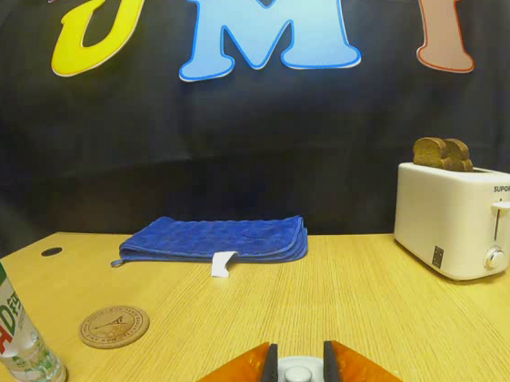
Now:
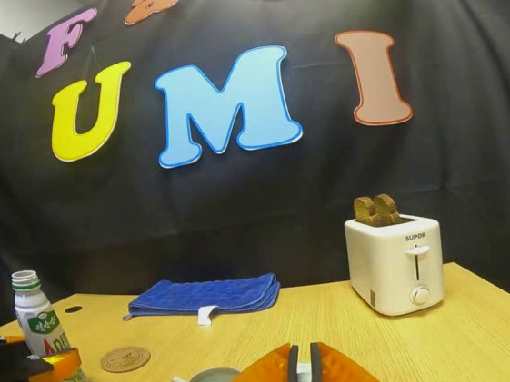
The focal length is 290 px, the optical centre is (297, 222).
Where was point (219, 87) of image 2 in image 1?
[265, 3]
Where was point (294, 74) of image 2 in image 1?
[354, 3]
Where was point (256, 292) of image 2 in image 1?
[285, 237]
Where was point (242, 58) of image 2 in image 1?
out of view
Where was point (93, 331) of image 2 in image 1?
[71, 282]
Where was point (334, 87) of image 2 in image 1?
[396, 24]
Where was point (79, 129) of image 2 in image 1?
[87, 42]
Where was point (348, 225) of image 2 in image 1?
[406, 167]
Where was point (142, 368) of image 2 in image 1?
[139, 342]
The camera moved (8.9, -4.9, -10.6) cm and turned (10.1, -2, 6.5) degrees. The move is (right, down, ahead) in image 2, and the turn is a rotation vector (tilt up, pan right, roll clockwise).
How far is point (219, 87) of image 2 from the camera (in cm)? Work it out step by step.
Same point in image 1: (265, 3)
Lens distortion: too large to triangulate
Depth by eye: about 63.4 cm
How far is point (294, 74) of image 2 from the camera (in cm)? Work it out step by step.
Same point in image 1: (354, 3)
Lens distortion: too large to triangulate
Depth by eye: about 62.8 cm
